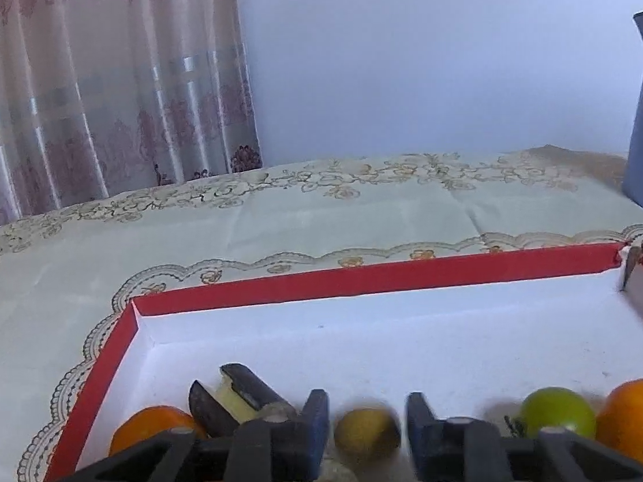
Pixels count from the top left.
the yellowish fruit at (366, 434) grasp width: 26 millimetres
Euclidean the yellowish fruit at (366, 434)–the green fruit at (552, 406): 72 millimetres
